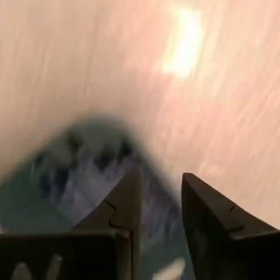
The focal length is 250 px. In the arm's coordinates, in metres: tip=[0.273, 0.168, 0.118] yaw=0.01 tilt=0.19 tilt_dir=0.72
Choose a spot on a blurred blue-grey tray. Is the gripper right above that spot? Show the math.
Blurred blue-grey tray: pixel (78, 175)
Going straight down, the gripper lands at: (135, 136)
Gap right in the image ≈ -0.046 m
Gap up in the image ≈ -0.032 m
Image right, in the arm's axes = (cos(yaw), sin(yaw)) = (cos(0.01), sin(0.01)) = (1.000, 0.010)
Image up, in the arm's axes = (-sin(yaw), cos(yaw)) = (-0.010, 1.000)
Move = gap right × image right + gap up × image up = -0.046 × (1.000, 0.010) + (-0.032) × (-0.010, 1.000) = (-0.046, -0.032) m
New position = tip + move = (0.273, 0.168) + (-0.046, -0.032) = (0.227, 0.136) m
Length of the move = √((-0.046)² + (-0.032)²) = 0.056 m
Lined up (within 0.02 m)? 0.056 ≥ 0.02, so no
